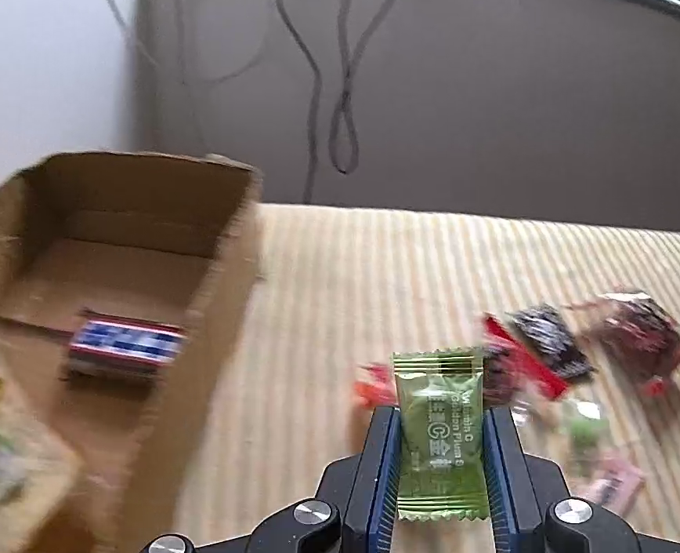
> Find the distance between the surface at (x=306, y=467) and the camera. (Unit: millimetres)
189 millimetres
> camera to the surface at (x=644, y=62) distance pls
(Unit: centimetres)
51 centimetres
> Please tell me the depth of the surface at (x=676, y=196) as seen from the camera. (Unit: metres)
0.65 metres
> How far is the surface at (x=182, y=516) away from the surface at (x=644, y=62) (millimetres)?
699 millimetres
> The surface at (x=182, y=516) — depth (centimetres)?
17 centimetres
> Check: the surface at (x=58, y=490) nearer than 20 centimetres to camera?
yes
